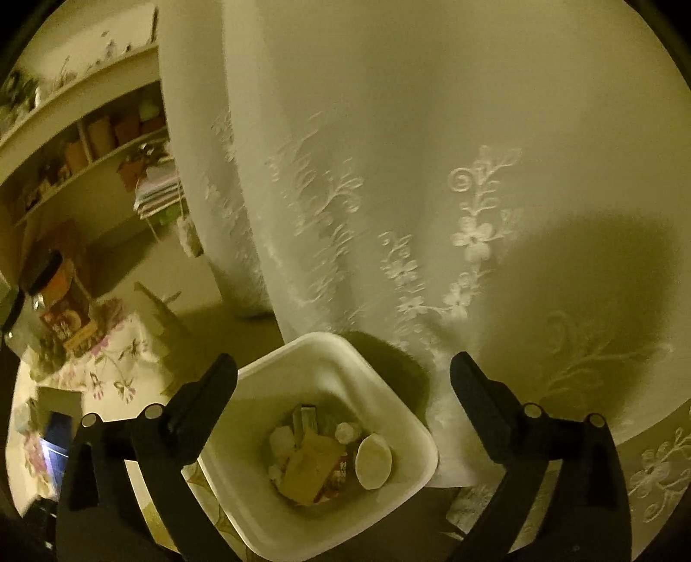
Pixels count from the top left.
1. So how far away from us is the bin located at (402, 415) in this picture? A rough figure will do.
256 mm
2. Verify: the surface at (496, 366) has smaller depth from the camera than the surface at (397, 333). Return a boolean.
true
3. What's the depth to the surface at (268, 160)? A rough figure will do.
177 mm
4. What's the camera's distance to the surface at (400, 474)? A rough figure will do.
291 mm
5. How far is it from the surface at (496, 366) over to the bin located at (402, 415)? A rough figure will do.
113 mm
